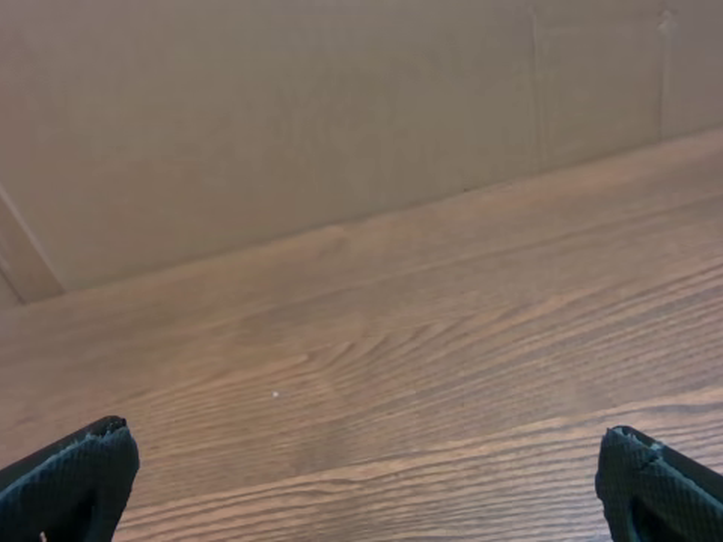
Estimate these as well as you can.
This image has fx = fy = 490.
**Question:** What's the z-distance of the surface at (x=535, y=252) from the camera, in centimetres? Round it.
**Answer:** ~46 centimetres

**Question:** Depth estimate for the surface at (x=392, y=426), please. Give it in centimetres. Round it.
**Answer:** ~32 centimetres

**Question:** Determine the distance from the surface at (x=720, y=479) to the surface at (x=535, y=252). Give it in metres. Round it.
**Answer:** ~0.41 metres

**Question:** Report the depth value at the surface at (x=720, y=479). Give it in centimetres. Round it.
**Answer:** ~7 centimetres

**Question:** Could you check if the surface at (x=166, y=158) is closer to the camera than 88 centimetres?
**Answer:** yes

